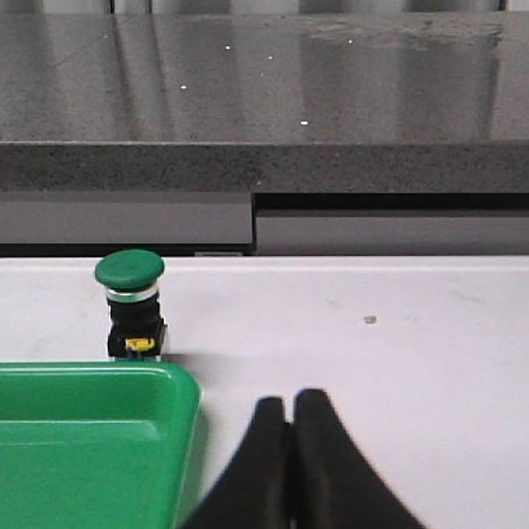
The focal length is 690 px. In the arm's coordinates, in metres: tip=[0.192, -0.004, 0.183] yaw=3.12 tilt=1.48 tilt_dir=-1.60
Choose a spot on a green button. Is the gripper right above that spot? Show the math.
Green button: at (129, 269)
Spot straight below the gripper: below the image
Offset right in the image ≈ -0.091 m
Offset up in the image ≈ 0.251 m
Image right, in the arm's axes = (cos(yaw), sin(yaw)) = (cos(3.12), sin(3.12)) = (-1.000, 0.022)
Image up, in the arm's axes = (-sin(yaw), cos(yaw)) = (-0.022, -1.000)
Move = offset right · image right + offset up · image up = -0.091 · (-1.000, 0.022) + 0.251 · (-0.022, -1.000) = (0.085, -0.253) m
New position = tip + move = (0.192, -0.004) + (0.085, -0.253) = (0.277, -0.257) m
Length of the move = √(0.085² + (-0.253)²) = 0.267 m
Lined up (within 0.02 m)? 0.267 ≥ 0.02, so no
